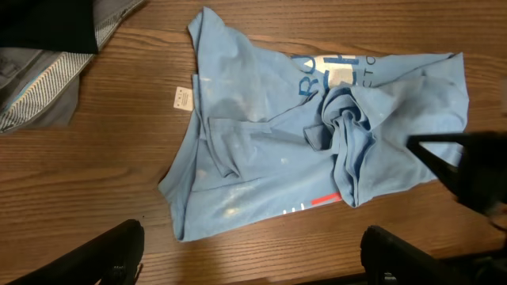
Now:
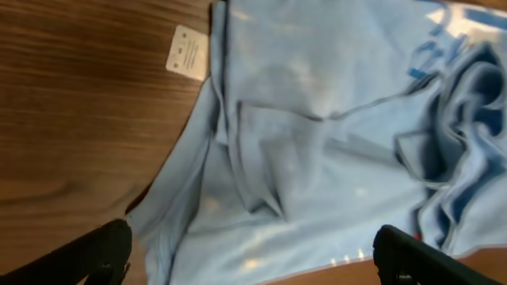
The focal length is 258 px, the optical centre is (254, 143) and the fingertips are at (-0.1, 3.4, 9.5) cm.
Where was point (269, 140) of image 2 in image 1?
[225, 134]
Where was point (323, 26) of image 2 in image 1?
[245, 78]
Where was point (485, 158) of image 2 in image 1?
[364, 136]
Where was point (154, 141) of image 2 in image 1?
[170, 143]
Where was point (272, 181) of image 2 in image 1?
[231, 156]
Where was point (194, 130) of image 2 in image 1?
[190, 135]
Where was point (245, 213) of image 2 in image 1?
[222, 179]
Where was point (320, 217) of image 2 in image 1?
[267, 180]
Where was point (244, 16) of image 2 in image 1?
[206, 79]
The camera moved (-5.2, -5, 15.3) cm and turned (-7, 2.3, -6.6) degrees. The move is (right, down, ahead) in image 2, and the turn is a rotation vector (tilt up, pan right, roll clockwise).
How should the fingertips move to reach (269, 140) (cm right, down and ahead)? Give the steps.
Same point in image 1: (225, 134)
Lens distortion: small
Corrected for the turn = (225, 134) rotated by (7, -2.3, 6.6) degrees = (217, 98)
Disparity in x = 217 − 269 = -52 px
Pixels from centre = 217 − 254 = -37 px
Depth = (focal length × move right − pixels from centre × move ahead) ÷ disparity = (258 × (-5.2) − (-37) × 15.3) ÷ (-52) = (-1341.6 − (-566.1)) ÷ (-52) = -775.5 ÷ (-52) = 14.9 cm
Right of the camera = (x − centre x) × depth ÷ focal length = (269 − 254) × 14.9 ÷ 258 = 0.9 cm
Down from the camera = (y − centre y) × depth ÷ focal length = (140 − 143) × 14.9 ÷ 258 = -0.2 cm
Offset = (right, down, depth) − fingertips = (0.9, -0.2, 14.9) − (-0.1, 3.4, 9.5) = (1.0, -3.6, 5.4) cm
Would the fingertips close on that exact spot? no
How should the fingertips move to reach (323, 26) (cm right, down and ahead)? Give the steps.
Same point in image 1: (245, 78)
Lens distortion: small
Corrected for the turn = (245, 78) rotated by (7, -2.3, 6.6) degrees = (244, 42)
Disparity in x = 244 − 323 = -79 px
Pixels from centre = 244 − 254 = -10 px
Depth = (focal length × move right − pixels from centre × move ahead) ÷ disparity = (258 × (-5.2) − (-10) × 15.3) ÷ (-79) = (-1341.6 − (-153)) ÷ (-79) = -1188.6 ÷ (-79) = 15.0 cm
Right of the camera = (x − centre x) × depth ÷ focal length = (323 − 254) × 15.0 ÷ 258 = 4.0 cm
Down from the camera = (y − centre y) × depth ÷ focal length = (26 − 143) × 15.0 ÷ 258 = -6.8 cm
Offset = (right, down, depth) − fingertips = (4.0, -6.8, 15.0) − (-0.1, 3.4, 9.5) = (4.1, -10.2, 5.5) cm
Would the fingertips close on that exact spot? no
